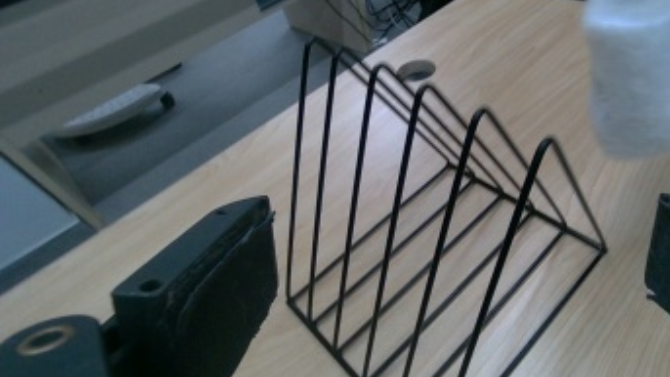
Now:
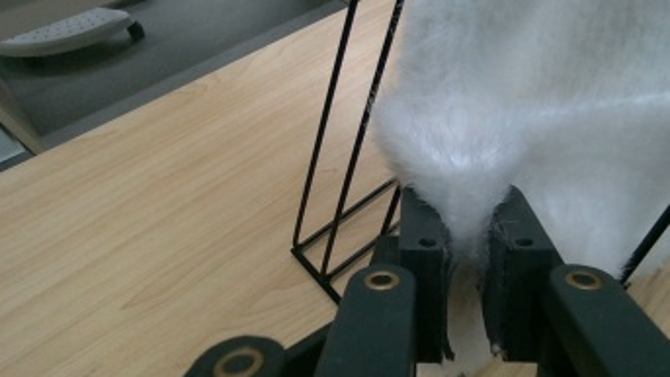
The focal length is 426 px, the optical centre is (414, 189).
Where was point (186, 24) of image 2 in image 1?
[210, 88]
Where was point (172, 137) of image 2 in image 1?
[192, 213]
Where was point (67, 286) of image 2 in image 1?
hidden
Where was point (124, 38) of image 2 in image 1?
[157, 107]
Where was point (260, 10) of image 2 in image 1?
[276, 67]
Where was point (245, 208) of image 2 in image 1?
hidden
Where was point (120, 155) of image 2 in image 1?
[152, 232]
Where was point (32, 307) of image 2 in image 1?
hidden
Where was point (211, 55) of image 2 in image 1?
[235, 114]
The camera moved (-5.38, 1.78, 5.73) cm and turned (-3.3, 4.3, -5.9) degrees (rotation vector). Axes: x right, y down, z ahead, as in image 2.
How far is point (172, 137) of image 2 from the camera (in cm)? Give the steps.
In image 1: (192, 213)
Lens distortion: small
Without the rotation = (192, 213) rotated by (3.3, -4.3, 5.9) degrees = (150, 163)
Parallax in y = 163 - 137 = 26 px
Pixels from centre = 163 - 189 = -26 px
Depth = (focal length · move down - pixels from centre · move ahead) / parallax = (426 · 1.78 - (-26) · 5.73) / 26 = (758.28 - (-148.98)) / 26 = 907.26 / 26 = 34.9 cm
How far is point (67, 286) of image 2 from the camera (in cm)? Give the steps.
In image 1: hidden, so can't triangulate
Depth ≈ 25.8 cm
